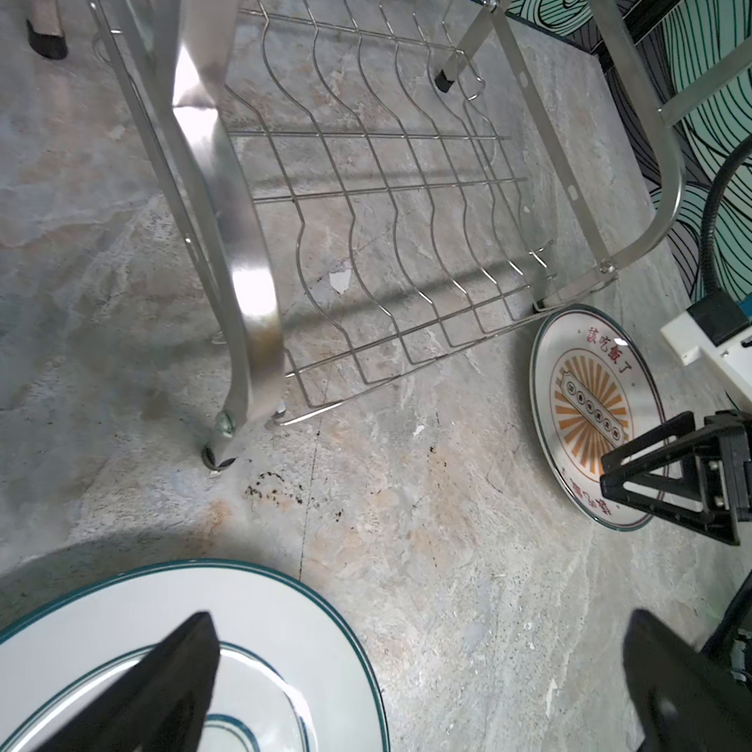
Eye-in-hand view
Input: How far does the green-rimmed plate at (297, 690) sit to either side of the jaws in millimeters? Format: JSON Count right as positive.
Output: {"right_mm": -62}
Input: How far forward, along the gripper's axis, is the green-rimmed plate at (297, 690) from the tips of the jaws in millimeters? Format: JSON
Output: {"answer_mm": 69}
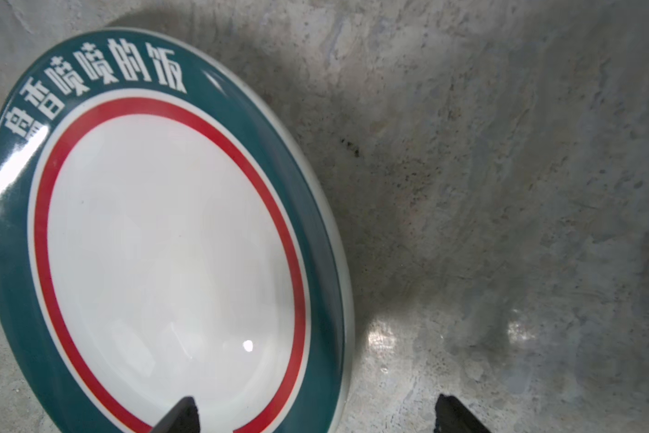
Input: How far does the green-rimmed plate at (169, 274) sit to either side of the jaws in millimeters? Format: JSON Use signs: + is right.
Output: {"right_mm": -66}
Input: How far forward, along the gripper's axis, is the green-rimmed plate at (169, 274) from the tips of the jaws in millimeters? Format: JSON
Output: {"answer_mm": 60}
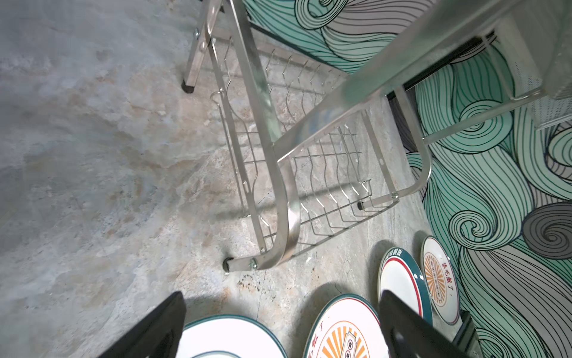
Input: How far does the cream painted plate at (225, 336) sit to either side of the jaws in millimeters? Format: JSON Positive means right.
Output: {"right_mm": -57}
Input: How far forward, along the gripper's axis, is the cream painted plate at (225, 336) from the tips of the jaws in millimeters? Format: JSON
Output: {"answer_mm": 58}
